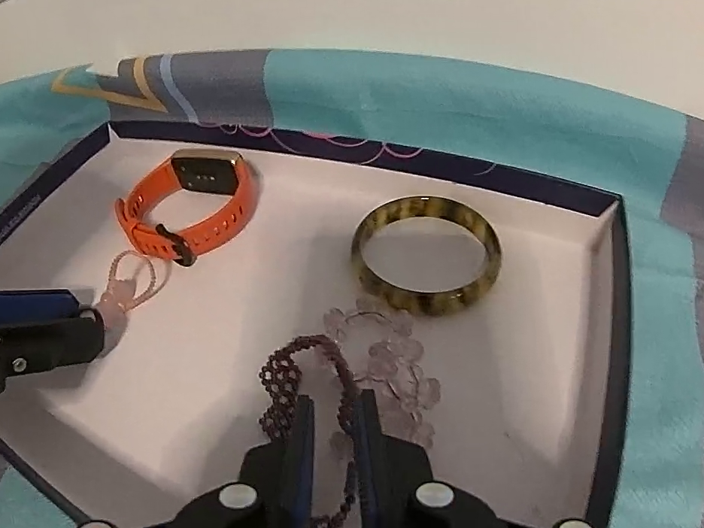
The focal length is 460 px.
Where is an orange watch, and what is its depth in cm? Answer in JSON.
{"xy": [200, 170], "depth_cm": 22.5}
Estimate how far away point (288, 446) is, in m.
0.096
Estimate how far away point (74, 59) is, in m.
0.342
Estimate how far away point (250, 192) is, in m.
0.213
